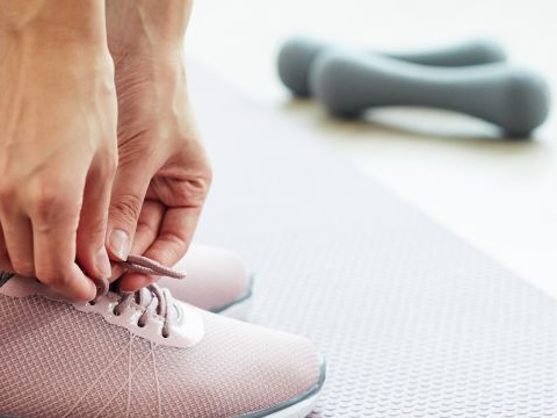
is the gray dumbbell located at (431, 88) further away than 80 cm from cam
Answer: Yes.
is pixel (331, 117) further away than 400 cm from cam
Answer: No.
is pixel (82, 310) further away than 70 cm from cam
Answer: Yes.
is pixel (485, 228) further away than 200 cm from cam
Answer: No.
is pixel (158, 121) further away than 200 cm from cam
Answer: No.
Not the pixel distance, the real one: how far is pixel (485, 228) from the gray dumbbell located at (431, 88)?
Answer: Best guess: 27.4 cm.
